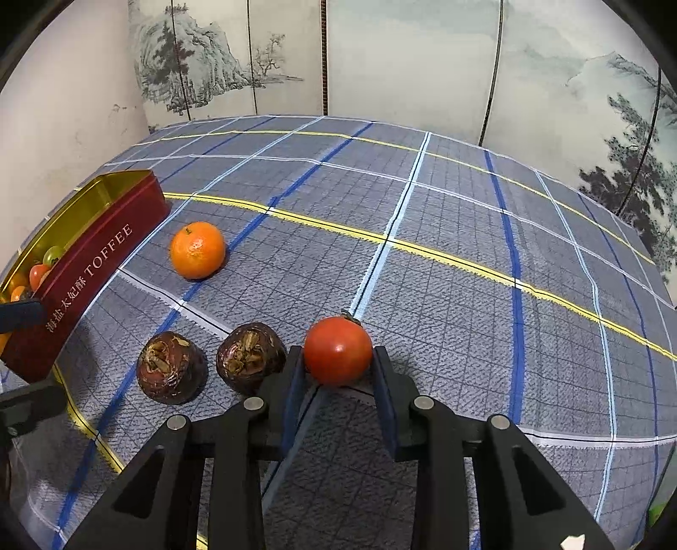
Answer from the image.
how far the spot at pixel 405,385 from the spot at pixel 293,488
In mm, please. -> ~69 mm.
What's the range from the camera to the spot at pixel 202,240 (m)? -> ~0.15 m.
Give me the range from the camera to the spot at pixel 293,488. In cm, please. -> ~9 cm.
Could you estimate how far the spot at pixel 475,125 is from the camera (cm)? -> ~56 cm.
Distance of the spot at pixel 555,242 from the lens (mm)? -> ~197 mm.
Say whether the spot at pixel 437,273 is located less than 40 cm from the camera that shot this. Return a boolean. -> True
